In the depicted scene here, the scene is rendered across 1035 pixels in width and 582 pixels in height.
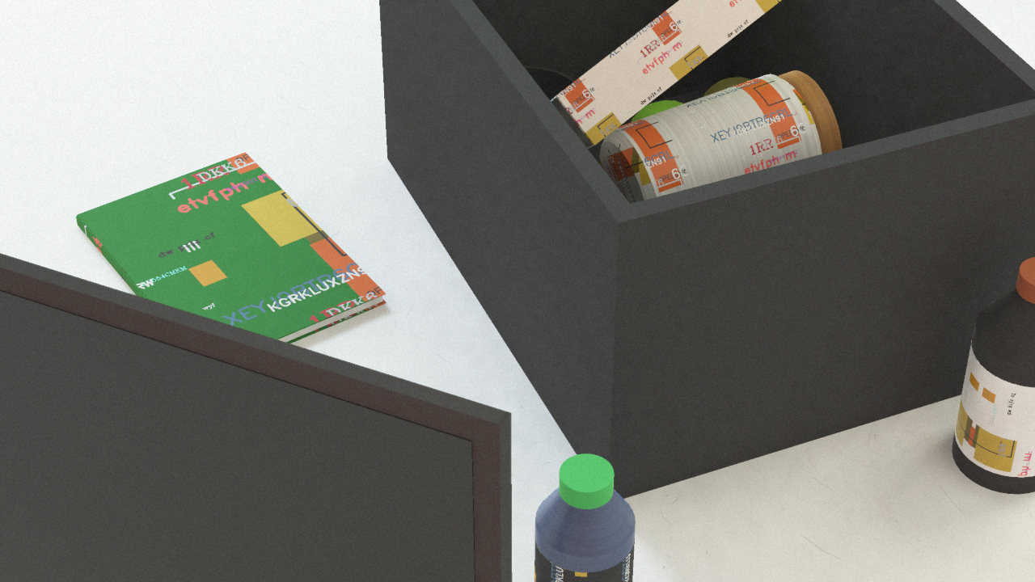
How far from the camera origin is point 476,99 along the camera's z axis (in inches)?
50.91

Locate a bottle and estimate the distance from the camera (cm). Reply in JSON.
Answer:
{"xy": [585, 526], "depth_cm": 109.9}

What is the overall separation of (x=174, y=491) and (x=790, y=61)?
0.92m

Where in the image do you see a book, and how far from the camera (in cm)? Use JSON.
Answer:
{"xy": [231, 252], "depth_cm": 143.2}

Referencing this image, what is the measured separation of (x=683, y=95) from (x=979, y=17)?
0.28 metres

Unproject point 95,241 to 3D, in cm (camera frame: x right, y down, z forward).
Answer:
(-30.4, -3.6, 144.8)

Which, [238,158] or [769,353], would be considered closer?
[769,353]

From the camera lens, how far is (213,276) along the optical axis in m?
1.41

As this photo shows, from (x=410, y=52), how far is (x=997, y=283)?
1.421 feet

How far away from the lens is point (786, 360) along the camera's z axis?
4.060 ft

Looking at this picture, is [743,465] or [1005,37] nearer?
[743,465]

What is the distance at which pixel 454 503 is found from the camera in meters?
0.61

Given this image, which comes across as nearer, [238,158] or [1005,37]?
[238,158]

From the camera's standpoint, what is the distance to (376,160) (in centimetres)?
153.4

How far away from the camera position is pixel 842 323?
1238mm

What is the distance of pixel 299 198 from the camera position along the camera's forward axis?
149.7 cm

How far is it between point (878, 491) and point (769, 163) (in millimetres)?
217

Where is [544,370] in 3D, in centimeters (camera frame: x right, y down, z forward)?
(1.8, 5.2, 130.4)

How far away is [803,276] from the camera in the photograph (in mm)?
1198
